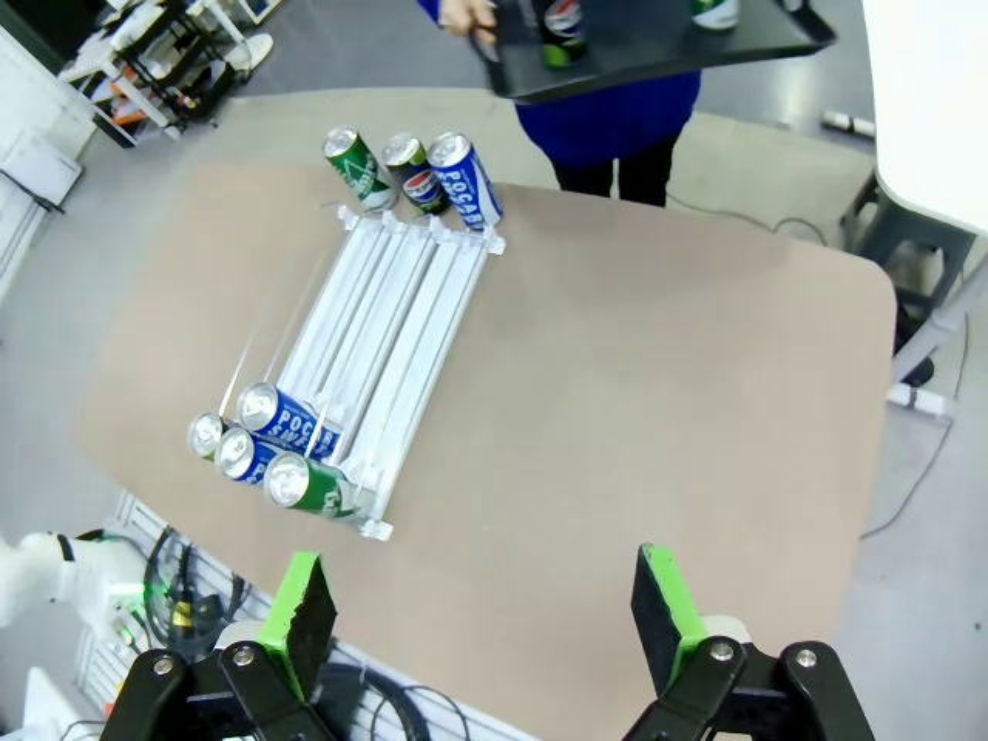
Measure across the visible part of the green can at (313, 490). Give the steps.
True span ≈ 4.5 cm
Opposite edges: (307, 511), (322, 465)
Span in the image = √((322 − 307)² + (511 − 465)²) = 48 px
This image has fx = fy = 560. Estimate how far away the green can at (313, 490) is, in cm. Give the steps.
Depth = focal length × true span ÷ span in the image = 560 × 4.5 ÷ 48 = 52.5 cm
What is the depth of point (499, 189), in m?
0.703
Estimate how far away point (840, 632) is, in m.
1.172
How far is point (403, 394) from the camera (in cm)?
63.5
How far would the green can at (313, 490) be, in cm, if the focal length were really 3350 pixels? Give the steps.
Depth = focal length × true span ÷ span in the image = 3350 × 4.5 ÷ 48 = 314.1 cm
